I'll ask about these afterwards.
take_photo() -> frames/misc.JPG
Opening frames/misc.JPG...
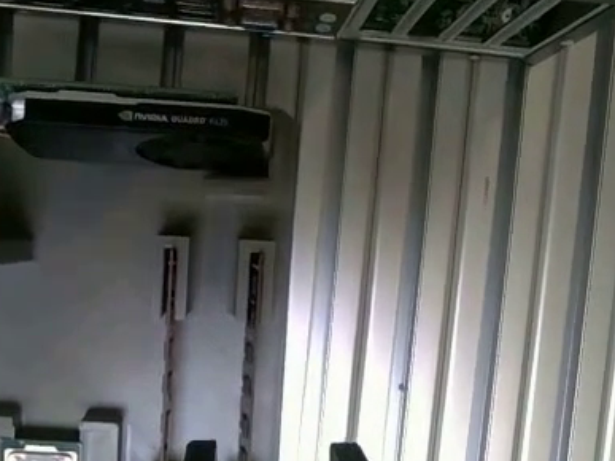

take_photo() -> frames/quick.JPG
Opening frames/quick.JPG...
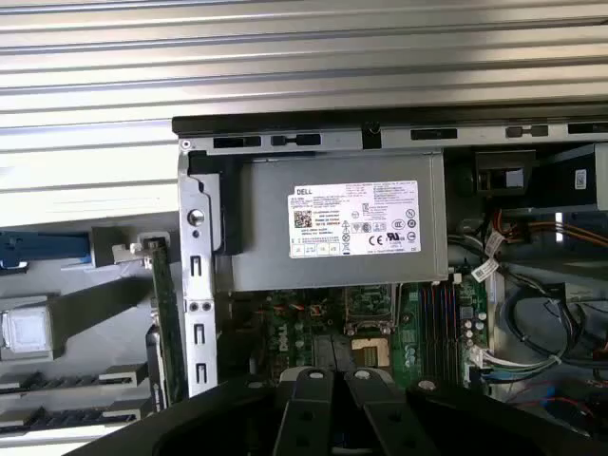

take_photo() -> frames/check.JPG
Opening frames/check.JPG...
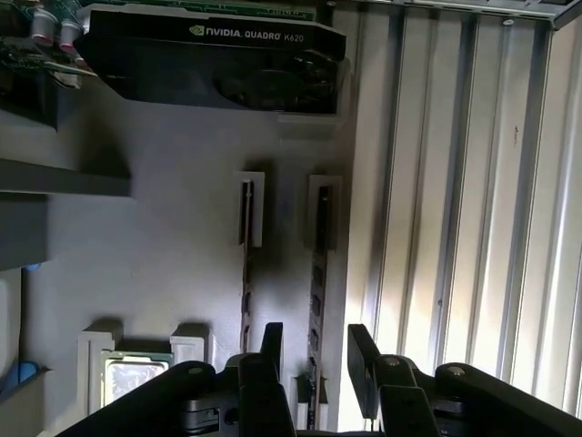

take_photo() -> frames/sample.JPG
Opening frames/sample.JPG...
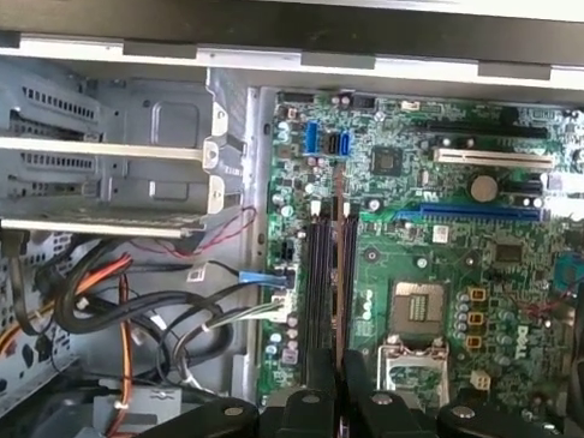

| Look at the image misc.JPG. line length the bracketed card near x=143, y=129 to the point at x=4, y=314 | 12.4cm |
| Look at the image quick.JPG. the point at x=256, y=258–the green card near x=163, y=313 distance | 13.3cm |
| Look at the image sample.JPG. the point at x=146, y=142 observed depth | 37.2cm |
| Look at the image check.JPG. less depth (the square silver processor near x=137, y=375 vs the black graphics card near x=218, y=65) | the black graphics card |
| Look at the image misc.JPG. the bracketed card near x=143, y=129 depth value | 20.8cm |
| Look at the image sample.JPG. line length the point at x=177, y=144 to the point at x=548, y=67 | 26.3cm |
